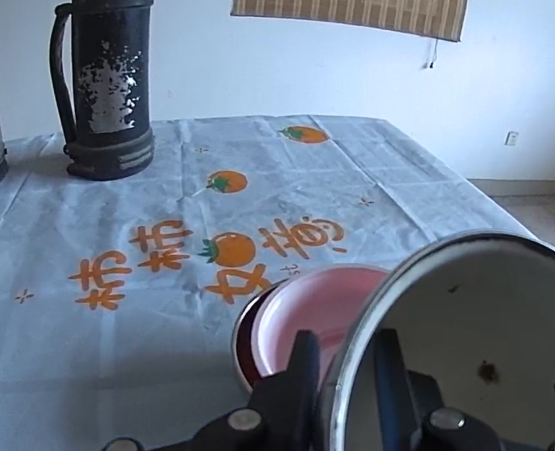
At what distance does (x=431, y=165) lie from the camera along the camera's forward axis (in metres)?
0.63

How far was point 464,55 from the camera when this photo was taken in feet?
6.21

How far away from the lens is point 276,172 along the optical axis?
0.56m

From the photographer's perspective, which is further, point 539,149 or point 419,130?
point 539,149

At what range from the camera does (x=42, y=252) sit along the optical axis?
1.233 feet

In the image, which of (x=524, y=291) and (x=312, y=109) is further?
(x=312, y=109)

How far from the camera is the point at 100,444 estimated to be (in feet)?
0.71

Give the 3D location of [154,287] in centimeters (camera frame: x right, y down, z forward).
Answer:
(-11.1, 5.4, 34.8)

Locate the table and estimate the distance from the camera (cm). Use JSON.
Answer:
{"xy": [106, 198], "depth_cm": 47.3}

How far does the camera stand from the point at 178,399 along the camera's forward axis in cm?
25.5

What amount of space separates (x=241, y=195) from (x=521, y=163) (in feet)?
8.36

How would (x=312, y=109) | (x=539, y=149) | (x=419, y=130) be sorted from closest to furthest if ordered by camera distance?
(x=312, y=109) < (x=419, y=130) < (x=539, y=149)

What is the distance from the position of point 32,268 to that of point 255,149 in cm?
38.0

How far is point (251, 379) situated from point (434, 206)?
15.29 inches

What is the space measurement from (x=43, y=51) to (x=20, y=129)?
0.39 meters

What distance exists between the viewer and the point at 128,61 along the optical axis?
1.495 feet

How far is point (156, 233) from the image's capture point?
419 millimetres

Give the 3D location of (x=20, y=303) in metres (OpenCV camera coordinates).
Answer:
(-0.240, 0.067, 0.314)
